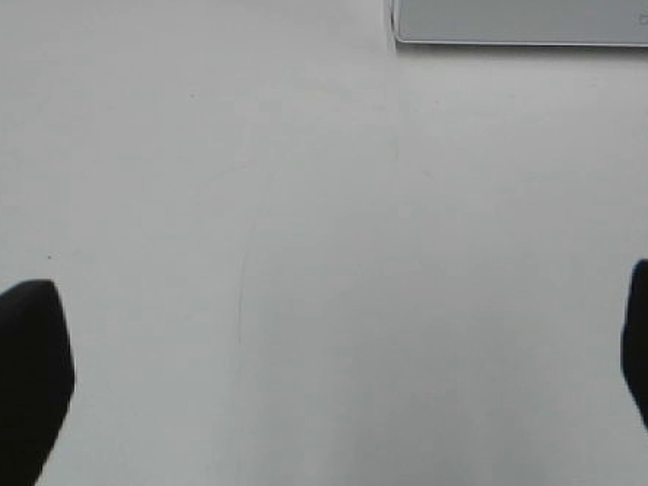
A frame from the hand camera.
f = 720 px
closest between the surface at 120,412 and the surface at 367,107 ... The surface at 120,412.
the surface at 237,110 camera distance ... 19.0 inches.
closer to camera (the surface at 495,240 vs the surface at 94,400) ... The surface at 94,400.
